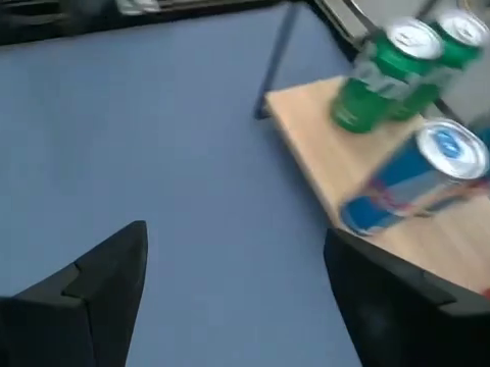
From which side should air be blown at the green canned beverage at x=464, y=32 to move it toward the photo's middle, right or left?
Right.
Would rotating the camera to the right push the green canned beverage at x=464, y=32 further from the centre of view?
No.
